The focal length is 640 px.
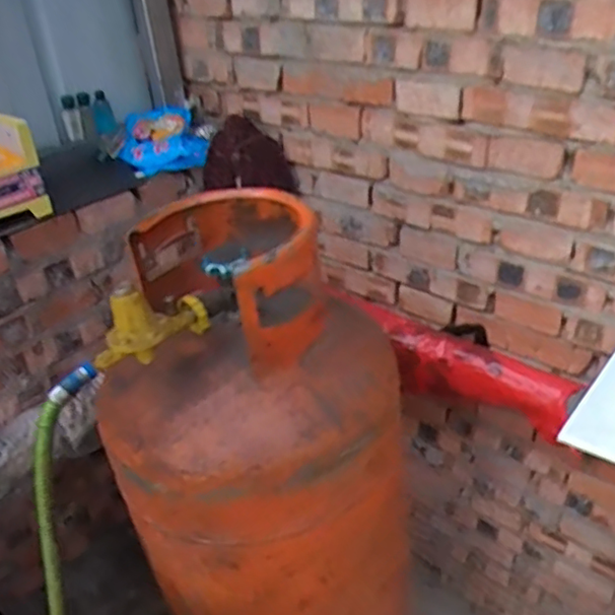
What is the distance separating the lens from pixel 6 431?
1045mm

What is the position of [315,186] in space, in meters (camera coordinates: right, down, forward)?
(0.014, -0.230, 1.209)

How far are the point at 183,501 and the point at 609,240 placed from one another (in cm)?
65.8

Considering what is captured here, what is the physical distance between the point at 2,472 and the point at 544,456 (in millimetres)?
912

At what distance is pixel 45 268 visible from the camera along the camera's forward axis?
1.115 m

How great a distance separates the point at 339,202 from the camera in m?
1.169

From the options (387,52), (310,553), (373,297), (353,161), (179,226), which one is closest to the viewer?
(310,553)

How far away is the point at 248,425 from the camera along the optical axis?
0.715m

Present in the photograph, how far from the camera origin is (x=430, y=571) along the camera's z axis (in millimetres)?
1520

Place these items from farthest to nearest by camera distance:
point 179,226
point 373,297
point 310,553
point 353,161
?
point 373,297
point 353,161
point 179,226
point 310,553

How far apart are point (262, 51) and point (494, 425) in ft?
2.585

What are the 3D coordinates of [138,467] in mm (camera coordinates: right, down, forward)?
(-196, 185, 738)

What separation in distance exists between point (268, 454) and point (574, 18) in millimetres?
641

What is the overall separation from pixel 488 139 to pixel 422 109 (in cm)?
12.2

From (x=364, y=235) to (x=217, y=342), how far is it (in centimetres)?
47.0

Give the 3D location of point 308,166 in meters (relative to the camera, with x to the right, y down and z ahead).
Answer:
(0.001, -0.266, 1.204)

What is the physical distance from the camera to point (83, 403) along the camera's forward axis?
107.7 cm

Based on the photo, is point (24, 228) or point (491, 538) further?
point (491, 538)

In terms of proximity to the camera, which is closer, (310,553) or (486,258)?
(310,553)

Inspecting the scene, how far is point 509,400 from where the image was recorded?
1046 millimetres

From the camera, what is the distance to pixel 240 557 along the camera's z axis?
761 millimetres

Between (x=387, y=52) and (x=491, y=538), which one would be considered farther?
(x=491, y=538)

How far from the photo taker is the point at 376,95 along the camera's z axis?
1.024 metres
